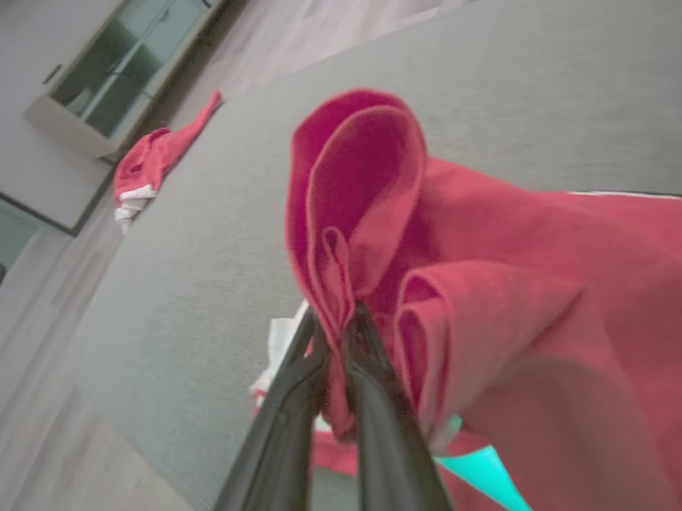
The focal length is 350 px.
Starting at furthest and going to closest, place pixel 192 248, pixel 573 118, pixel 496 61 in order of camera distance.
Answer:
pixel 192 248
pixel 496 61
pixel 573 118

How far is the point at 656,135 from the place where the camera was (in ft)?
0.548

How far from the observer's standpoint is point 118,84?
1.795m

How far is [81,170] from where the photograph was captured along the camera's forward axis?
1929 millimetres

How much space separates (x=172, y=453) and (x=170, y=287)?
6.39 inches

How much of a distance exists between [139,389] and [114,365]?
0.071 metres

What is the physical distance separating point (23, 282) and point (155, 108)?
140.5cm

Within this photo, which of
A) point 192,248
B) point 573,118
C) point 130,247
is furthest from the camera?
point 130,247

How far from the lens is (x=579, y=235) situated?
12.8cm

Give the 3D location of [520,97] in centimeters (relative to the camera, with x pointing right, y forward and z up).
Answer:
(11.0, 22.3, 9.7)

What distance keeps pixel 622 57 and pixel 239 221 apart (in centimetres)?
29.6

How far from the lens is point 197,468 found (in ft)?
0.796

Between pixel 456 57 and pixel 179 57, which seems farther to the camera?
pixel 179 57

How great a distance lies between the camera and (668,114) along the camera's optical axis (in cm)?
16.9

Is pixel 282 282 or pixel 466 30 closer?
pixel 282 282

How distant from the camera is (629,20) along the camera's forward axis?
0.212m

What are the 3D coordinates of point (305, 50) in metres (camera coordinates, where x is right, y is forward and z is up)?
(-0.144, 1.446, 0.814)

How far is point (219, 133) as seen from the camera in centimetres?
49.1

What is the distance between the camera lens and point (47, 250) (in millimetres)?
2164

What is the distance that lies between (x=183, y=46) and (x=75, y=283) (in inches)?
54.83

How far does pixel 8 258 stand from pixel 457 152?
10.231 ft

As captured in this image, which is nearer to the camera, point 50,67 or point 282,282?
point 282,282

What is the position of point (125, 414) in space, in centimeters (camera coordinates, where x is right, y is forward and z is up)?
(-21.1, 32.2, -15.5)
